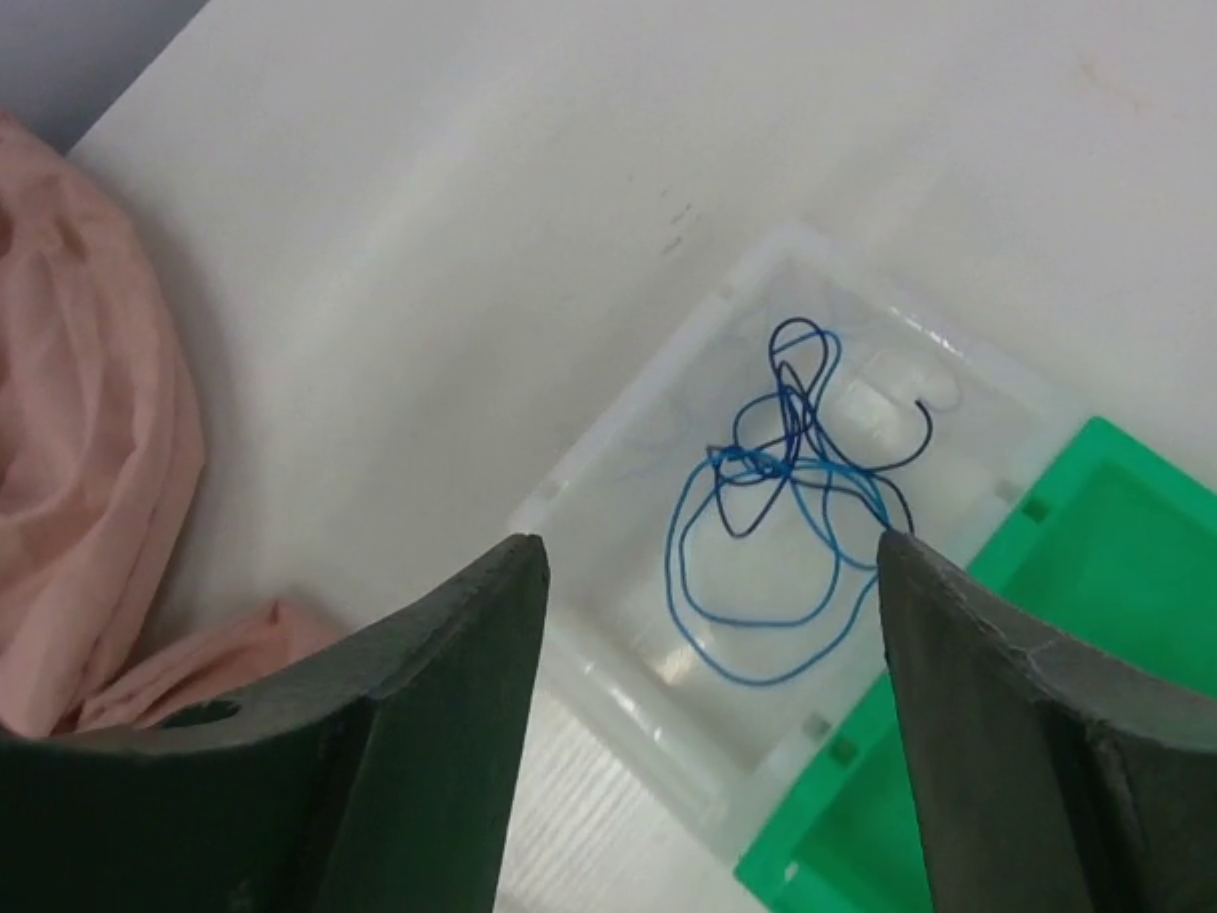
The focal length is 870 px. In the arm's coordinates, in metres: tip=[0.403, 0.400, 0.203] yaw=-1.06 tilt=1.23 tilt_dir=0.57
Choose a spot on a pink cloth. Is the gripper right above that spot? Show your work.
Pink cloth: at (13, 429)
Going straight down, the gripper lands at: (800, 659)
Error right in the image ≈ -0.363 m
Error up in the image ≈ 0.109 m
Image right, in the arm's axes = (cos(yaw), sin(yaw)) = (cos(-1.06), sin(-1.06)) = (0.489, -0.872)
Image up, in the arm's axes = (-sin(yaw), cos(yaw)) = (0.872, 0.489)
Move = error right × image right + error up × image up = -0.363 × (0.489, -0.872) + 0.109 × (0.872, 0.489) = (-0.082, 0.370) m
Target = tip + move = (0.403, 0.400) + (-0.082, 0.370) = (0.321, 0.770) m
Length of the move = √((-0.082)² + 0.370²) = 0.379 m
Lined up (within 0.02 m)? 0.379 ≥ 0.02, so no
